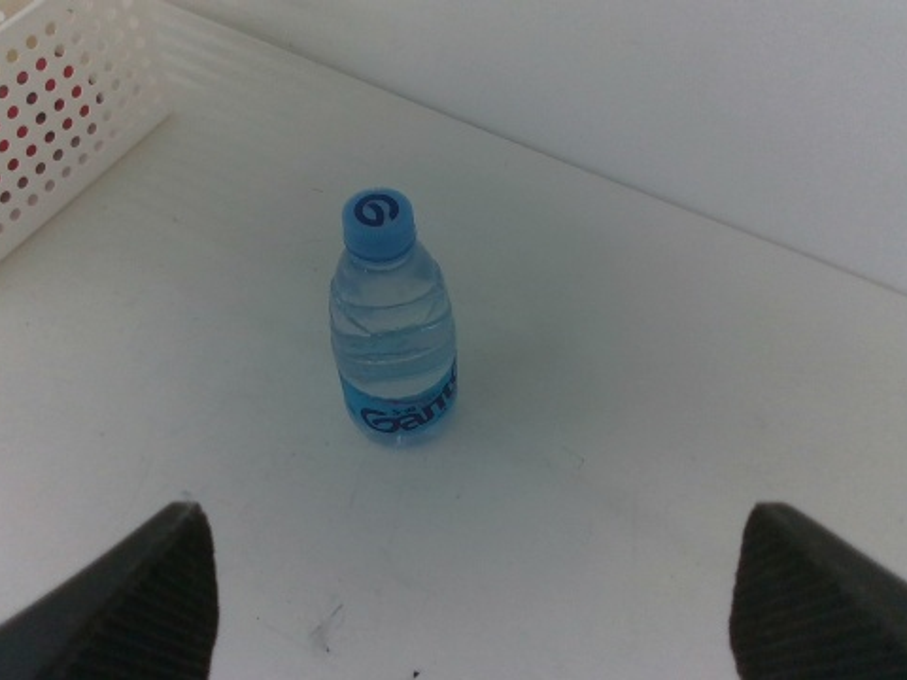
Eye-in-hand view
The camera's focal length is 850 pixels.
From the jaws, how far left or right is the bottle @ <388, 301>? It's 2.5 centimetres to the left.
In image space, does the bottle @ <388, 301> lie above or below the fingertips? The bottle @ <388, 301> appears above the fingertips in the frame.
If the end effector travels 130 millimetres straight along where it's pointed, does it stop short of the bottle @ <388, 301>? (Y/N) Y
